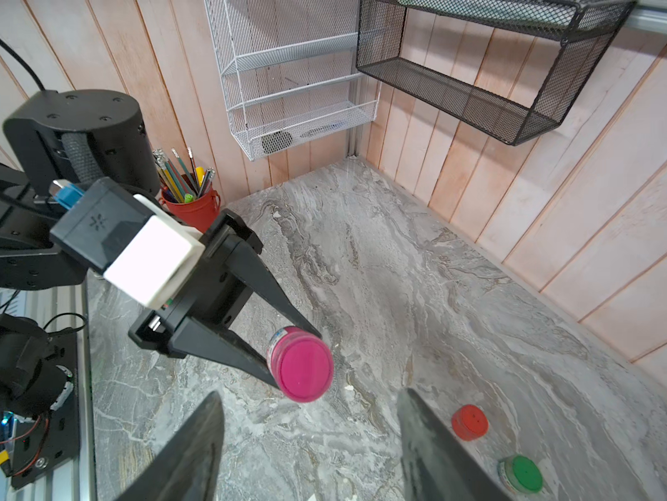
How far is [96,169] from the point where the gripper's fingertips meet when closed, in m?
0.17

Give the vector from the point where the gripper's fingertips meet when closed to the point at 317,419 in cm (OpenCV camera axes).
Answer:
(-1.7, 16.9, 29.5)

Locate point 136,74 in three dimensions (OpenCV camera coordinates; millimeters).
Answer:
(-364, -302, 485)

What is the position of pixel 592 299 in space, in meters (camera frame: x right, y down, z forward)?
(0.433, 0.077, 0.503)

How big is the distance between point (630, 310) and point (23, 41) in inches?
39.57

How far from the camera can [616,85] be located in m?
0.39

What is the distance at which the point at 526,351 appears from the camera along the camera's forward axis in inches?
18.37

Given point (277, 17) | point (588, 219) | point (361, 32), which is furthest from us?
point (277, 17)

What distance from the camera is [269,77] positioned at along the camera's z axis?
0.60 metres

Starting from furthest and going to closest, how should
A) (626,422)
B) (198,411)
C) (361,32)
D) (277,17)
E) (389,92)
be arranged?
1. (389,92)
2. (277,17)
3. (361,32)
4. (626,422)
5. (198,411)

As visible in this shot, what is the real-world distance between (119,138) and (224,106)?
0.52 meters

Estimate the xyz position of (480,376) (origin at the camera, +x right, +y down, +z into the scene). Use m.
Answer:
(0.219, 0.176, 0.438)

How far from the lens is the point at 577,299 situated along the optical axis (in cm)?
52.0

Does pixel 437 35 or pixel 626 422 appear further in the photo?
pixel 437 35

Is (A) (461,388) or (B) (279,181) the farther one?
(B) (279,181)

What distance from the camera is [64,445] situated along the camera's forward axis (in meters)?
0.34

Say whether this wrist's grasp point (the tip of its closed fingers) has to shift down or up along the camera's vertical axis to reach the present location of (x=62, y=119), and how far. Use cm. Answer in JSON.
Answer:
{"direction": "up", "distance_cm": 11.8}

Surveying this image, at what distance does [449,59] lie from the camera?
541 mm

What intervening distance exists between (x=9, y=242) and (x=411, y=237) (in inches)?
23.39

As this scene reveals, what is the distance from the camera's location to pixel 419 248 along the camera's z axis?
0.60m

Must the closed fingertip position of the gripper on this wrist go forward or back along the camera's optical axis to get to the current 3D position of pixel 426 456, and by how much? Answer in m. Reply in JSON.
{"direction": "back", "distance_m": 0.020}

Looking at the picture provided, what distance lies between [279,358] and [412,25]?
26.16 inches

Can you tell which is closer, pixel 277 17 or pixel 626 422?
pixel 626 422

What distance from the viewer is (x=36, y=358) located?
31.7 centimetres

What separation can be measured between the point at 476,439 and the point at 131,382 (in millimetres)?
497

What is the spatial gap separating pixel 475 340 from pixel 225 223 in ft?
1.45

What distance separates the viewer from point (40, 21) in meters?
0.39
